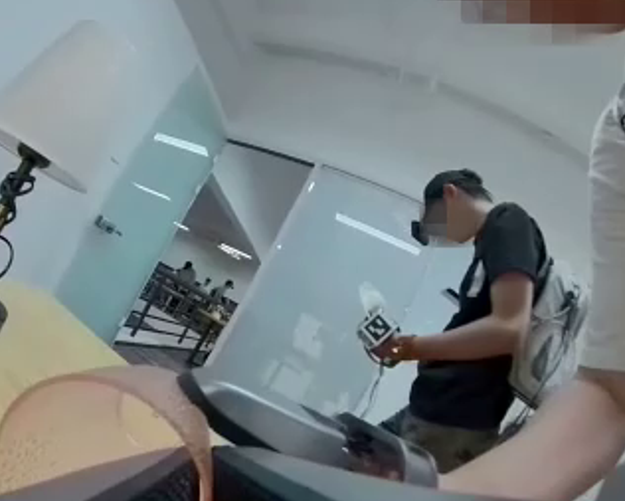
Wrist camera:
Locate a table lamp with one point.
(22, 177)
